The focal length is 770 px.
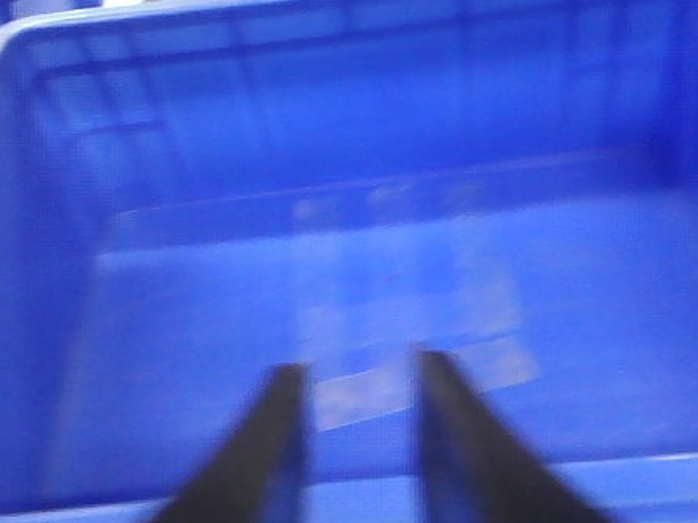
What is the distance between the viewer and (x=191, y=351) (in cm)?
46.6

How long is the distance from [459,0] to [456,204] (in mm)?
137

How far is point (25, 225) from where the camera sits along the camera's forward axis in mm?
443

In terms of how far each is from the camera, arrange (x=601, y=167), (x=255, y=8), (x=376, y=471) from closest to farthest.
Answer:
(x=376, y=471) → (x=255, y=8) → (x=601, y=167)

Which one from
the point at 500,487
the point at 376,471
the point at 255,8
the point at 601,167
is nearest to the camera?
the point at 500,487

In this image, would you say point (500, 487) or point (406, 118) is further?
point (406, 118)

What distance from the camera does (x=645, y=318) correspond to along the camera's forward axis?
1.414 ft

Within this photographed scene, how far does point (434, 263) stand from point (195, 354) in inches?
6.10

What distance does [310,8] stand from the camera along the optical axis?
1.429 feet

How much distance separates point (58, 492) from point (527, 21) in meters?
0.367

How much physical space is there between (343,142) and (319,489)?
310mm

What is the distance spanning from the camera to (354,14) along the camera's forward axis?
439 millimetres

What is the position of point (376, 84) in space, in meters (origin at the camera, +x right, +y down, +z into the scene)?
(0.017, -0.111, 0.475)

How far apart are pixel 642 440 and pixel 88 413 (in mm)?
297

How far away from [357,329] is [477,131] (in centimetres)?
15.6

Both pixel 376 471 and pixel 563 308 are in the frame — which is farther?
pixel 563 308

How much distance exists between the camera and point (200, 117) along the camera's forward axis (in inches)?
19.46

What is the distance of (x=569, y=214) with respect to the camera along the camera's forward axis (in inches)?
19.35

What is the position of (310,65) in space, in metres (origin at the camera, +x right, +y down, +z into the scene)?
(-0.024, -0.120, 0.465)

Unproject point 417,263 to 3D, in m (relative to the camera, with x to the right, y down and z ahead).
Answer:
(0.043, 0.001, 0.483)

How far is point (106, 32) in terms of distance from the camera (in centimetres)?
44.8

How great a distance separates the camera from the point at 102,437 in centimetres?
43.6
